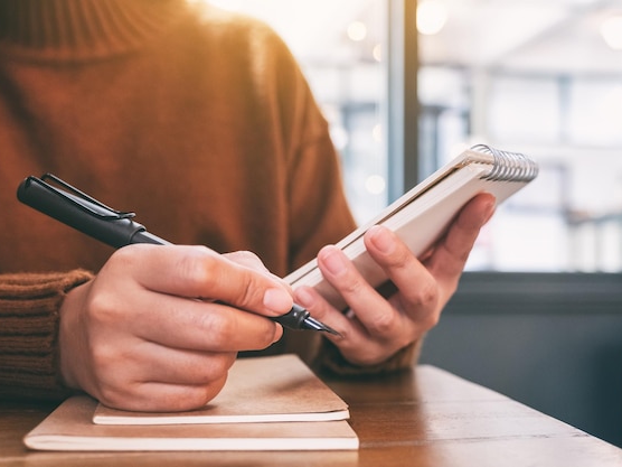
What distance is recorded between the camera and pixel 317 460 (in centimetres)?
38

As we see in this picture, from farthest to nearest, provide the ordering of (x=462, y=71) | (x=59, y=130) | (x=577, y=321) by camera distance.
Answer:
1. (x=462, y=71)
2. (x=577, y=321)
3. (x=59, y=130)

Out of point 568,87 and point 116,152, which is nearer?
point 116,152

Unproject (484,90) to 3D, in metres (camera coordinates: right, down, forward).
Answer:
(1.27, -1.04, 4.55)

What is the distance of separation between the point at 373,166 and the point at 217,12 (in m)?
1.73

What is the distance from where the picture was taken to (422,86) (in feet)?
5.92

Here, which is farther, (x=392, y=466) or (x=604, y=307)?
(x=604, y=307)

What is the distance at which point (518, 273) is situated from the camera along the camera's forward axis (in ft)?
5.81

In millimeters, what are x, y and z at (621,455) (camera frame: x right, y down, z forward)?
(202, 144, 404)

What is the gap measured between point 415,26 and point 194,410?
1522 millimetres

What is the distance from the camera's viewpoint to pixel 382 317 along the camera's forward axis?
26.4 inches

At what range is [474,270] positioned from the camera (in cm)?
176

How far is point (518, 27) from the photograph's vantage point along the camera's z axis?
5.06 m

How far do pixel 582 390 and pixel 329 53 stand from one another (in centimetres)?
231

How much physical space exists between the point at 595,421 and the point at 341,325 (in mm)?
1381

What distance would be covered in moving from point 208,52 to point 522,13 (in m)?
4.55

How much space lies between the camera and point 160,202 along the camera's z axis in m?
0.97

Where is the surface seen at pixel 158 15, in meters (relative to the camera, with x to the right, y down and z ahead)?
(-0.25, -0.35, 1.01)

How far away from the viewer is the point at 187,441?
399 millimetres

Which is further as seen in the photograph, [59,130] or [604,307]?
[604,307]

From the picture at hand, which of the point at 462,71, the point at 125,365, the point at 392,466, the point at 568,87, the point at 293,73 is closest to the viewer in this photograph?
the point at 392,466

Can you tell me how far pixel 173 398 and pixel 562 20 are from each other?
5341mm

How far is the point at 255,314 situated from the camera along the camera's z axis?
1.53 feet
